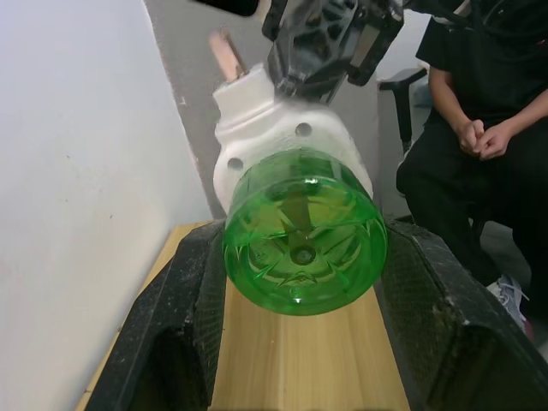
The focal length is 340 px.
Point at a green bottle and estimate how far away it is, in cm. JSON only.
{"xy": [305, 244], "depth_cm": 9.0}
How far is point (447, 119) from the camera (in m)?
0.89
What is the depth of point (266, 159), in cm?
10.7
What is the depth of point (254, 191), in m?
0.09
